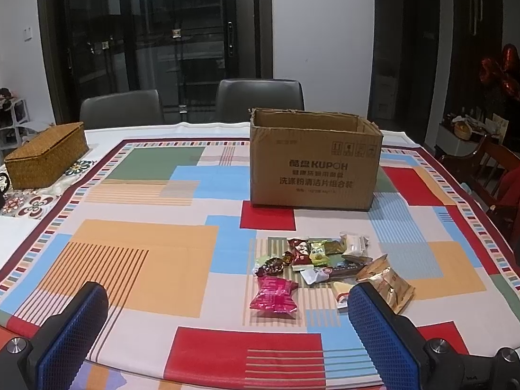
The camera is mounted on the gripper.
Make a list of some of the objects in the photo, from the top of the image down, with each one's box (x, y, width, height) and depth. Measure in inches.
gray chair: [215, 79, 89, 44]; 46.3 in
gray chair: [80, 90, 84, 39]; 42.2 in
cardboard box: [250, 109, 133, 101]; 18.7 in
woven basket: [5, 122, 83, 68]; 24.7 in
woven basket: [454, 122, 18, 19]; 70.8 in
brown snack bag: [356, 254, 59, 60]; 12.6 in
pink snack packet: [250, 276, 48, 39]; 13.2 in

